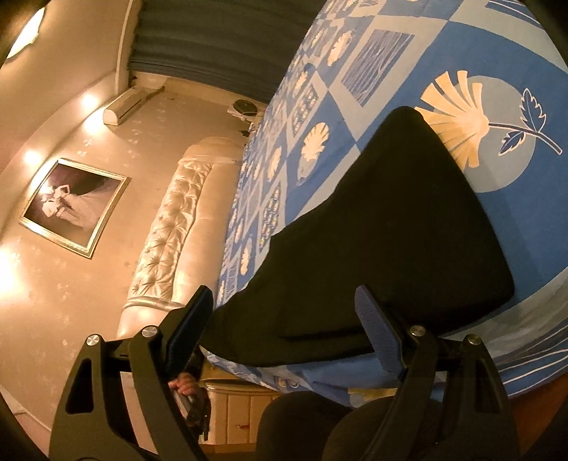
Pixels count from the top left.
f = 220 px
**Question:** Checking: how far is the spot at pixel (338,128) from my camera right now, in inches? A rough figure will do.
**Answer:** 12

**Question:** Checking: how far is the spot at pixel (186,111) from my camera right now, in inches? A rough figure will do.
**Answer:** 95

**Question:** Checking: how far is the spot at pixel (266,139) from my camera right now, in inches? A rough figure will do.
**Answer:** 42

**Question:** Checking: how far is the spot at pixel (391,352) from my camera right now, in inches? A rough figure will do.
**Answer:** 3

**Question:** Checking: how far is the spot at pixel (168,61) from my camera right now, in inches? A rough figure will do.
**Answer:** 81

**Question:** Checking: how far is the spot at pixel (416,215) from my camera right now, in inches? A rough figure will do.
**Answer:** 5

